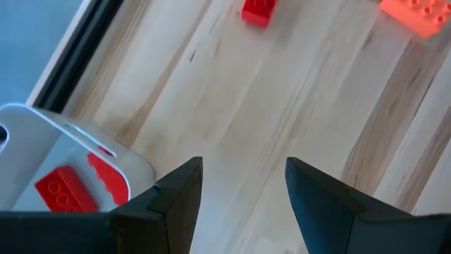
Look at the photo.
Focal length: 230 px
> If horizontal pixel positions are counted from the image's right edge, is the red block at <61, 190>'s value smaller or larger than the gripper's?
larger
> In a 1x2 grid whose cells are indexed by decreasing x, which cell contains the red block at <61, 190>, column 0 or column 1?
column 1
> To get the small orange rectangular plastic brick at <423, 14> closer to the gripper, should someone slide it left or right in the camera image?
left
